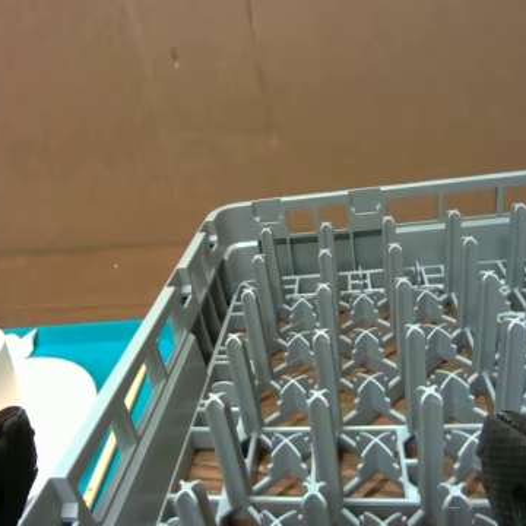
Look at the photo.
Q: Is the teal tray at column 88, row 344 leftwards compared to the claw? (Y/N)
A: Y
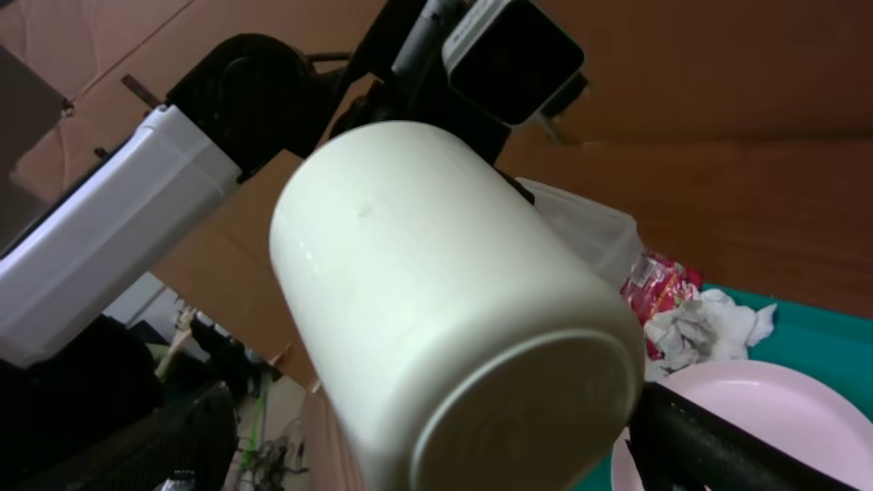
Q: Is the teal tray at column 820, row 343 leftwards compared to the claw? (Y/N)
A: N
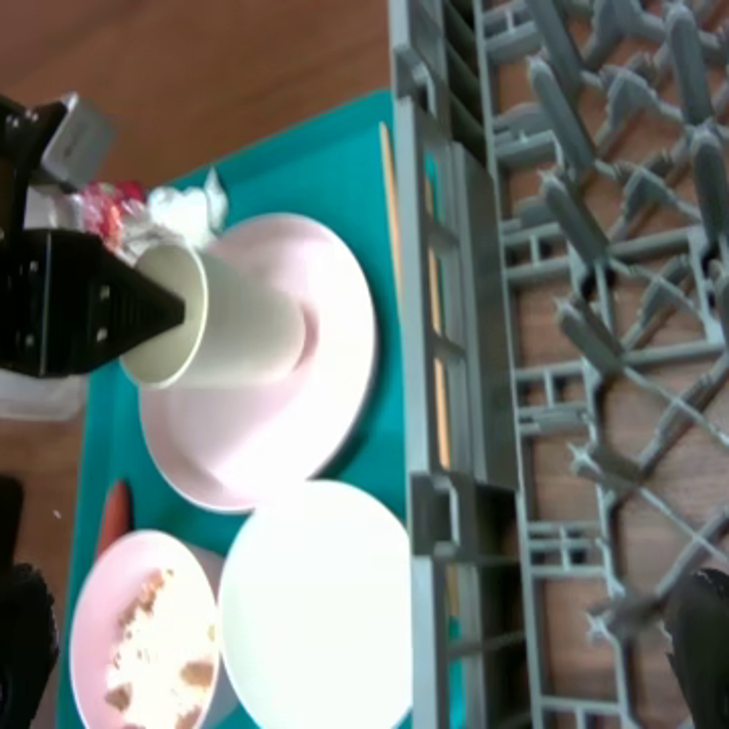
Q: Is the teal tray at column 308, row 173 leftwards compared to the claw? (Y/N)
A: Y
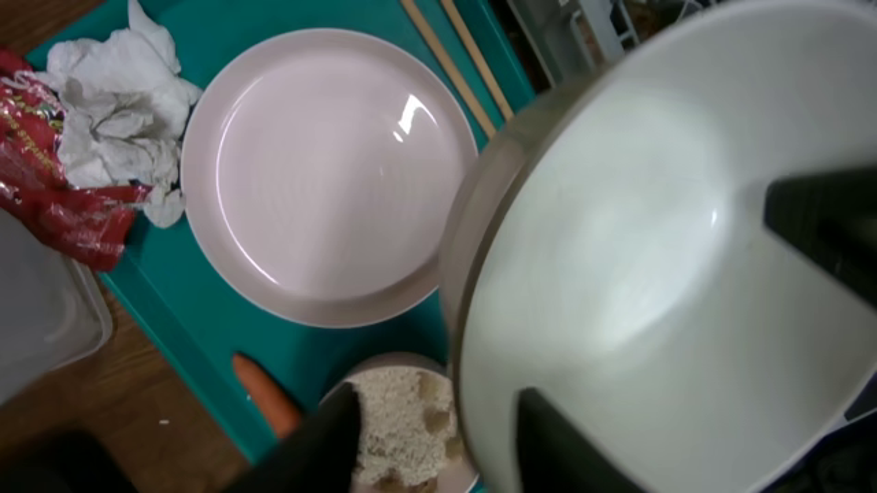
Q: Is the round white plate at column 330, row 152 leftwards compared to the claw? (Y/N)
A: Y
